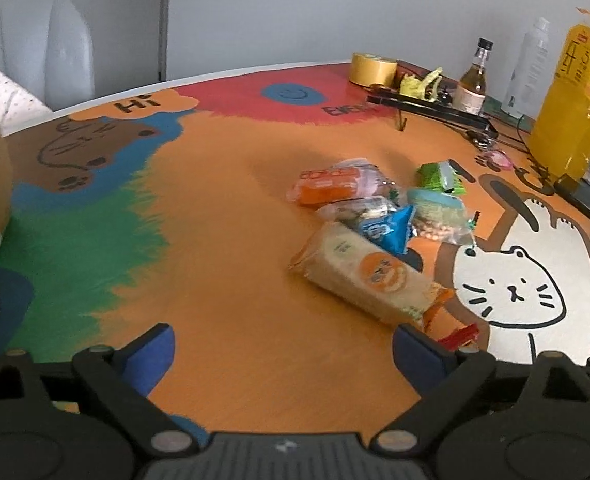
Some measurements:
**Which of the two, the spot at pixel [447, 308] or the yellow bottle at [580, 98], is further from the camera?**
yellow bottle at [580, 98]

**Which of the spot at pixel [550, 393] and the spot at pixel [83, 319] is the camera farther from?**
spot at pixel [83, 319]

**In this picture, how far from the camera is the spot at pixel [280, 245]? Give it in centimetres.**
27.4

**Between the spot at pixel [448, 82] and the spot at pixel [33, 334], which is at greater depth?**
spot at pixel [448, 82]

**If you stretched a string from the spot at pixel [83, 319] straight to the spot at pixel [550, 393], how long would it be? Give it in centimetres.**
22.6

